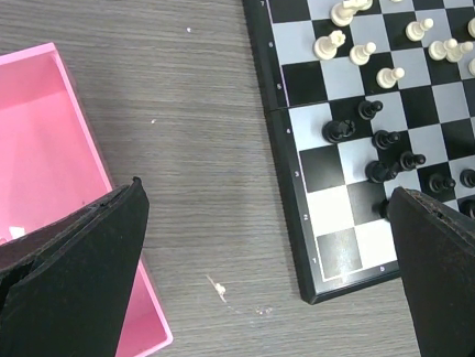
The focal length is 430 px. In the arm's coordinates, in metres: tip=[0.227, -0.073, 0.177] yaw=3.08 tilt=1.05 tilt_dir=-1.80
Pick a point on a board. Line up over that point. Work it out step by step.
Board: at (318, 171)
Spot straight below the gripper: (205, 202)
Offset right in the picture ≈ 0.080 m
Offset up in the picture ≈ 0.023 m
Picture right, in the arm's axes = (cos(yaw), sin(yaw)) = (cos(3.08), sin(3.08)) = (-0.998, 0.062)
Picture up, in the arm's axes = (-sin(yaw), cos(yaw)) = (-0.062, -0.998)
Move = offset right × picture right + offset up × picture up = 0.080 × (-0.998, 0.062) + 0.023 × (-0.062, -0.998) = (-0.081, -0.018) m
Goal = tip + move = (0.227, -0.073) + (-0.081, -0.018) = (0.146, -0.091) m
Length of the move = √((-0.081)² + (-0.018)²) = 0.083 m
Already lined up (within 0.02 m)? 0.083 ≥ 0.02, so no
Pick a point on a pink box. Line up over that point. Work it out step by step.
Pink box: at (15, 130)
Spot straight below the gripper: (205, 202)
Offset right in the picture ≈ -0.122 m
Offset up in the picture ≈ 0.045 m
Picture right, in the arm's axes = (cos(yaw), sin(yaw)) = (cos(3.08), sin(3.08)) = (-0.998, 0.062)
Picture up, in the arm's axes = (-sin(yaw), cos(yaw)) = (-0.062, -0.998)
Move = offset right × picture right + offset up × picture up = -0.122 × (-0.998, 0.062) + 0.045 × (-0.062, -0.998) = (0.119, -0.052) m
Goal = tip + move = (0.227, -0.073) + (0.119, -0.052) = (0.346, -0.125) m
Length of the move = √(0.119² + (-0.052)²) = 0.130 m
Already lined up (within 0.02 m)? 0.130 ≥ 0.02, so no
